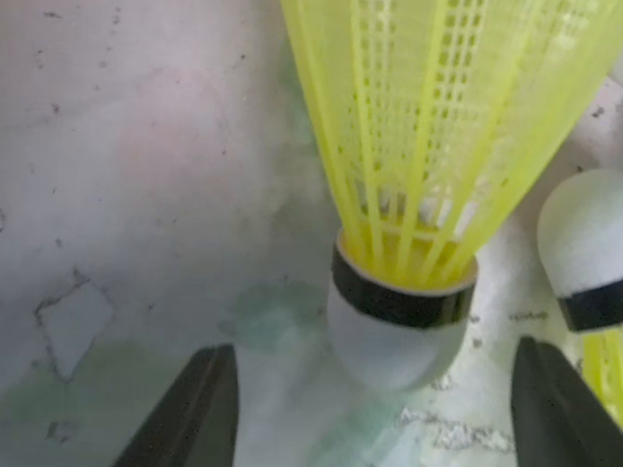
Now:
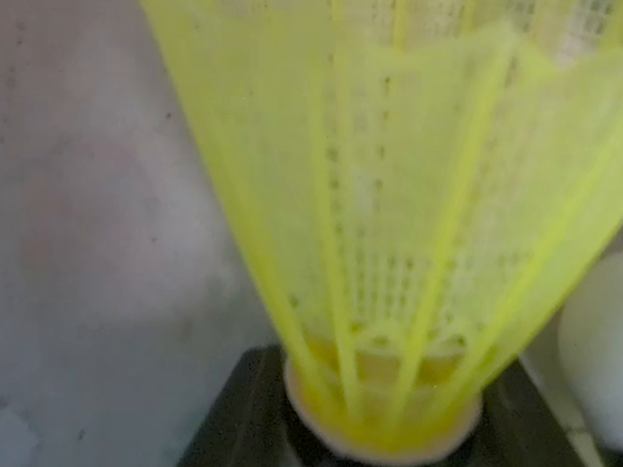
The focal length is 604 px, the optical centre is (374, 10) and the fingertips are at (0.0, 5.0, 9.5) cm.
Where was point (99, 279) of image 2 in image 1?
[175, 182]
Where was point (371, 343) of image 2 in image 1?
[387, 181]
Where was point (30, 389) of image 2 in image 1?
[110, 268]
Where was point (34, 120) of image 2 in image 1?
[132, 51]
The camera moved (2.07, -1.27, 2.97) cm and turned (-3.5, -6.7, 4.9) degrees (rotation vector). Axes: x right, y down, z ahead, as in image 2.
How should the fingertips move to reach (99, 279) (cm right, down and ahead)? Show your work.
In image 1: (175, 182)
Lens distortion: small
Corrected for the turn = (175, 182) rotated by (3.5, 6.7, -4.9) degrees = (266, 151)
Shift in x = 266 − 99 = 167 px
Pixels from centre = 266 − 374 = -108 px
Depth = (focal length × move right − pixels from centre × move ahead) ÷ shift = (604 × 2.07 − (-108) × 2.97) ÷ 167 = (1250.28 − (-320.76)) ÷ 167 = 1571.04 ÷ 167 = 9.4 cm
Right of the camera ≈ -4.3 cm
Down from the camera ≈ 3.9 cm
Offset = (right, down, depth) − fingertips = (-4.3, 3.9, 9.4) − (0.0, 5.0, 9.5) = (-4.3, -1.1, -0.1) cm
Is that point where the fingertips would close? maybe
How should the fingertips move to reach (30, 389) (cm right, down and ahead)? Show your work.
In image 1: (110, 268)
Lens distortion: small
Corrected for the turn = (110, 268) rotated by (3.5, 6.7, -4.9) degrees = (215, 233)
Shift in x = 215 − 30 = 185 px
Pixels from centre = 215 − 374 = -159 px
Depth = (focal length × move right − pixels from centre × move ahead) ÷ shift = (604 × 2.07 − (-159) × 2.97) ÷ 185 = (1250.28 − (-472.23)) ÷ 185 = 1722.51 ÷ 185 = 9.3 cm
Right of the camera ≈ -5.3 cm
Down from the camera ≈ 5.4 cm
Offset = (right, down, depth) − fingertips = (-5.3, 5.4, 9.3) − (0.0, 5.0, 9.5) = (-5.3, 0.4, -0.2) cm
Is that point where the fingertips would close? no
